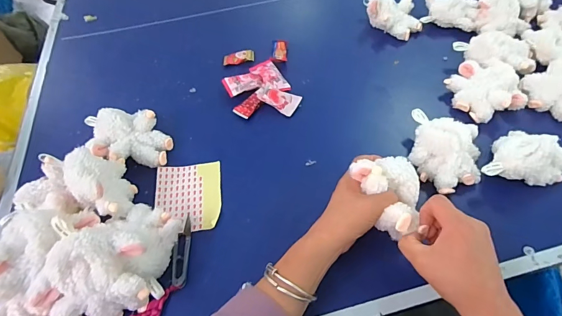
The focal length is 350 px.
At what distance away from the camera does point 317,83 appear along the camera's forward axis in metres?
0.688

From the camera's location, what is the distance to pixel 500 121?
1.926ft

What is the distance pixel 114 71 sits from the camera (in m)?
0.734

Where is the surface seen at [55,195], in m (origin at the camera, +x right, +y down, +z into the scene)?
(-0.318, 0.053, 0.496)

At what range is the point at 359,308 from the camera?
0.429 metres

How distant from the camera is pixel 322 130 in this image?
60.8 centimetres

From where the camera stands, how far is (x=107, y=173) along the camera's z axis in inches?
19.88

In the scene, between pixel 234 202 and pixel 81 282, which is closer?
pixel 81 282

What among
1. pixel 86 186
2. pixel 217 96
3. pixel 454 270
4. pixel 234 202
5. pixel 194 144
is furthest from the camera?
pixel 217 96

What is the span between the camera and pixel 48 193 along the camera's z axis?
49.9 centimetres

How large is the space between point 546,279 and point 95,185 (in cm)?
78.8

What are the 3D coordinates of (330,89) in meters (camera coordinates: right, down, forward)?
(0.095, -0.130, 0.673)

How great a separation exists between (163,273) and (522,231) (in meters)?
0.484

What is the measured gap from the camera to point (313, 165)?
562mm

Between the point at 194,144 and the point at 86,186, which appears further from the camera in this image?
the point at 194,144

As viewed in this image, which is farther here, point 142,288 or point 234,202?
point 234,202

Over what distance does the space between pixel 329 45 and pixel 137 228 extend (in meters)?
0.535

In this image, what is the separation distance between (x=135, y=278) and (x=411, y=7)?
2.402 ft

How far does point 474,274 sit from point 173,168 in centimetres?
44.4

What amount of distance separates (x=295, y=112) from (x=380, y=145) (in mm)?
162

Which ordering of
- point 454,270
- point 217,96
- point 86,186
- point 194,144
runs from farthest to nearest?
1. point 217,96
2. point 194,144
3. point 86,186
4. point 454,270

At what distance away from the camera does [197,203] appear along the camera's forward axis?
536mm

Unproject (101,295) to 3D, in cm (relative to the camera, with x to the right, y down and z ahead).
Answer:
(-20.0, 15.2, 39.0)
